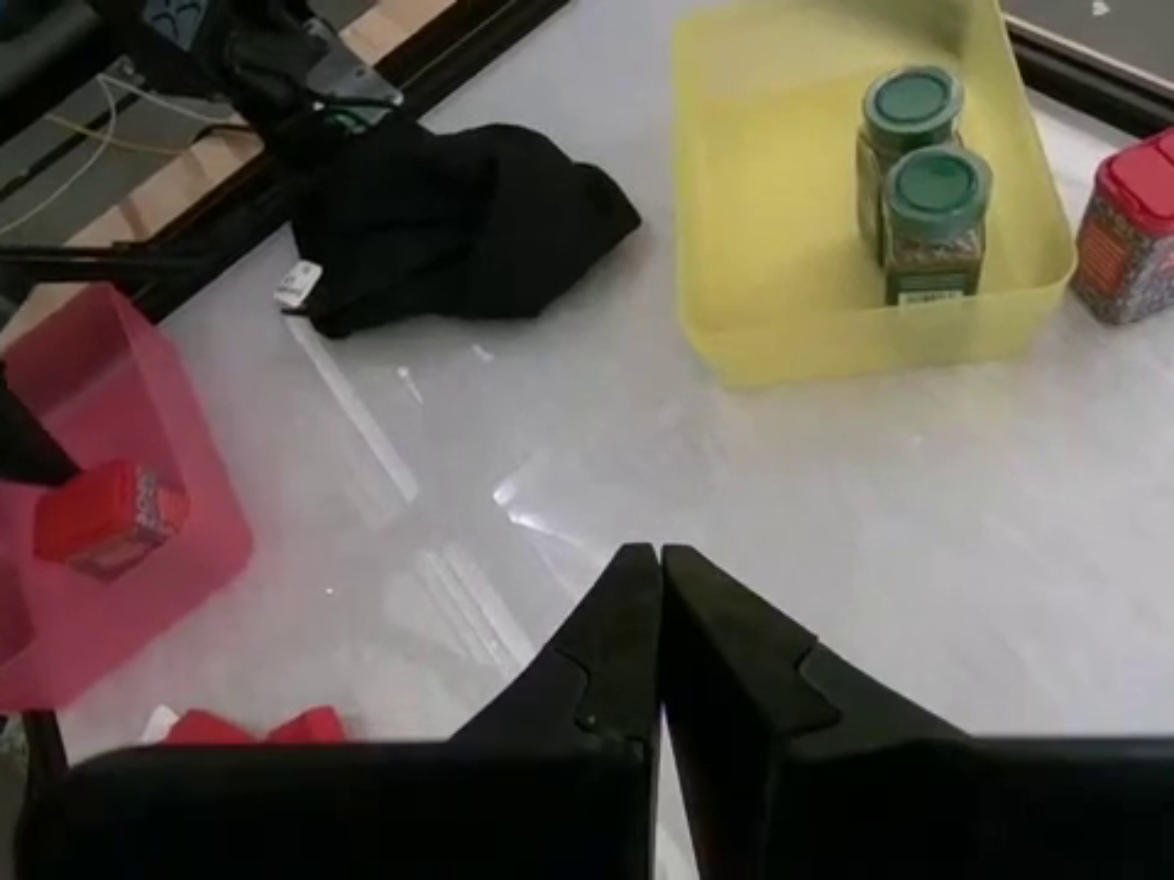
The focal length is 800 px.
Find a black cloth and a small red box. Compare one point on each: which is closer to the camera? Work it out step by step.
Black cloth: pixel (453, 223), depth ≈ 51.4 cm
Small red box: pixel (116, 512), depth ≈ 44.3 cm
Compare the depths: 44.3 < 51.4
Closer: small red box
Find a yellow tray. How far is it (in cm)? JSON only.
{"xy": [778, 59], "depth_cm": 52.9}
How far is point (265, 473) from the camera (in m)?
0.533
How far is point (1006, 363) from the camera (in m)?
0.412
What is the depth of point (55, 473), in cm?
46.7
